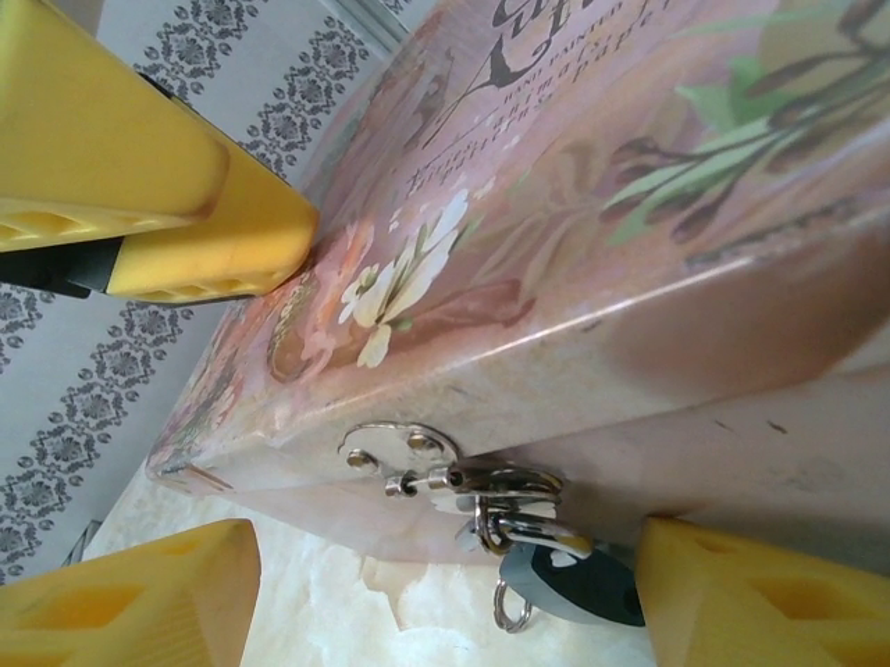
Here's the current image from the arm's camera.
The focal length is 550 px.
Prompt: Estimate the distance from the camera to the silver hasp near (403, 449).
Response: 8.1 cm.

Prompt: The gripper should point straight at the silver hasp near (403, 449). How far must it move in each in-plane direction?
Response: 0.7 cm to the left / 2.2 cm up.

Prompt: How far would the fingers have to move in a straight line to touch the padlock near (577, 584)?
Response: 2.8 cm.

